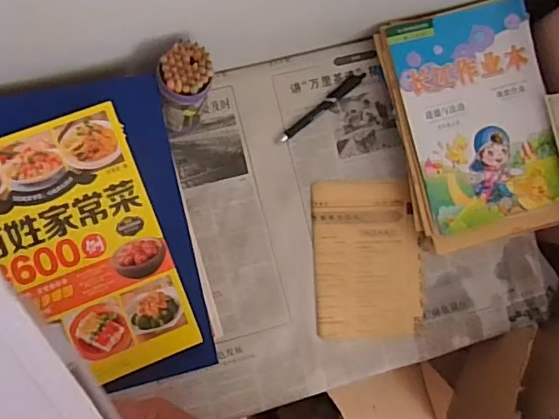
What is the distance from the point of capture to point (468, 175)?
0.678 meters

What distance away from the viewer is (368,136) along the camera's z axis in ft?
2.350

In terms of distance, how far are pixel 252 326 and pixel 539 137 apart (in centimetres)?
42.6

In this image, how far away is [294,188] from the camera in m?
0.699

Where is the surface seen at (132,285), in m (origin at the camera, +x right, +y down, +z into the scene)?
(-0.137, 0.071, 0.503)

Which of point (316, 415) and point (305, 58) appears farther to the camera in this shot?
point (316, 415)

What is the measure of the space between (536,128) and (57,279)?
0.583 meters

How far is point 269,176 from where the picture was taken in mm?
694

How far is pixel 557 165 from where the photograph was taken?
2.262 ft

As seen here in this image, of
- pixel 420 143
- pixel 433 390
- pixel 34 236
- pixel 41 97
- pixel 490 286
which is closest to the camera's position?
pixel 34 236

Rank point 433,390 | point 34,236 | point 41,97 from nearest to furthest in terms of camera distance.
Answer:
point 34,236 < point 41,97 < point 433,390

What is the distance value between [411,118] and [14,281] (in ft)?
1.547

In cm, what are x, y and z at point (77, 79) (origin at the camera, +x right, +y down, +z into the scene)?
(-20.5, -13.2, 54.6)

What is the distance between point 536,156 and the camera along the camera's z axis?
693 millimetres

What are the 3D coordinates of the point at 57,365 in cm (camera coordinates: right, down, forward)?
(-12.7, 8.9, 30.6)

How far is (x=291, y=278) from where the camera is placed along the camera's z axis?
2.284ft

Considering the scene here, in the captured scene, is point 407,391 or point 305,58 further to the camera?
point 407,391

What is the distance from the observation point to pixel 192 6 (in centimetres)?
83.3

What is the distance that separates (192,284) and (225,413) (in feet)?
0.738

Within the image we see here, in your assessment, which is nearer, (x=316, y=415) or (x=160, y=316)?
(x=160, y=316)

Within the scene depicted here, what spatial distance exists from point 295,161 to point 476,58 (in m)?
0.254

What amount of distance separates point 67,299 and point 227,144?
0.286 m

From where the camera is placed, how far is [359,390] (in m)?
1.229
